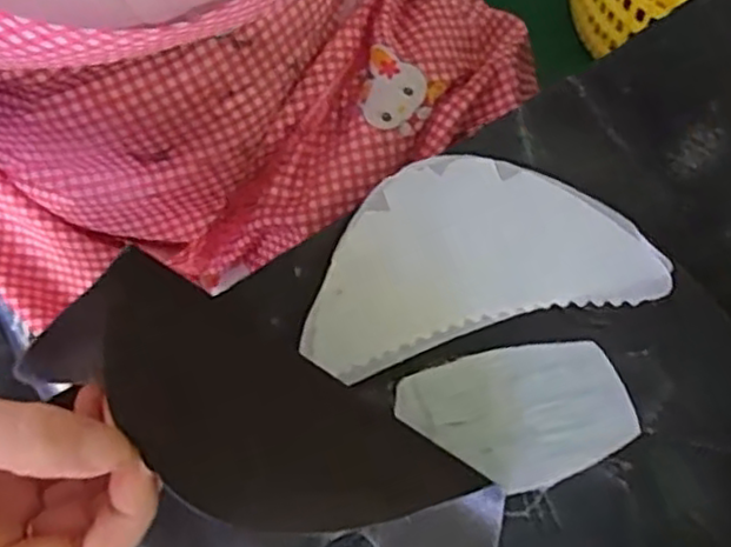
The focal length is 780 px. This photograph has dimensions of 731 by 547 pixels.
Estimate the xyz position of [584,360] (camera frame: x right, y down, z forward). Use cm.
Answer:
(8.7, 3.4, 30.9)

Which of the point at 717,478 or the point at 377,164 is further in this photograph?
the point at 377,164

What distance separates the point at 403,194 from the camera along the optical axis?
1.098 feet

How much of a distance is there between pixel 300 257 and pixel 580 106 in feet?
0.47

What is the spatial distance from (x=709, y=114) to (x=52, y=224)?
35.2 centimetres

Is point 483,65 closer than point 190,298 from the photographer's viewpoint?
No

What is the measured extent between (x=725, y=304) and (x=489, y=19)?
0.23m

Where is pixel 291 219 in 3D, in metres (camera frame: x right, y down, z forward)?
(-0.039, -0.029, 0.414)

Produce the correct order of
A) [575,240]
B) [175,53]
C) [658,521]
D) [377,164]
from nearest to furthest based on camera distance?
[658,521] → [575,240] → [175,53] → [377,164]

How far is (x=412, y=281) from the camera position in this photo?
0.32 metres

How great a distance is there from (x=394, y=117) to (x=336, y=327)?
144 mm

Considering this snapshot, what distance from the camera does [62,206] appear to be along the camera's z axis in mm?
441

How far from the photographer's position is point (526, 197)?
334 millimetres

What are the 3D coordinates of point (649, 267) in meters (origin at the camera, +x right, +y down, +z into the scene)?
(0.116, -0.002, 0.317)

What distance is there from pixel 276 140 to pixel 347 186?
5.0 centimetres

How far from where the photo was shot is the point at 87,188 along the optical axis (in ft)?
1.41

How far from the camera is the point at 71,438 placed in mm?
228

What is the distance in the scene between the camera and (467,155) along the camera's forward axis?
338 millimetres

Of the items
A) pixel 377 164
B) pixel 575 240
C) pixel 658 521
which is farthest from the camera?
pixel 377 164

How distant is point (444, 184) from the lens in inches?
13.25

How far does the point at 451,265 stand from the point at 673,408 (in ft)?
0.34

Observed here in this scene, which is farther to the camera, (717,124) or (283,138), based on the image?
(283,138)

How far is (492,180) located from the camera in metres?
0.34
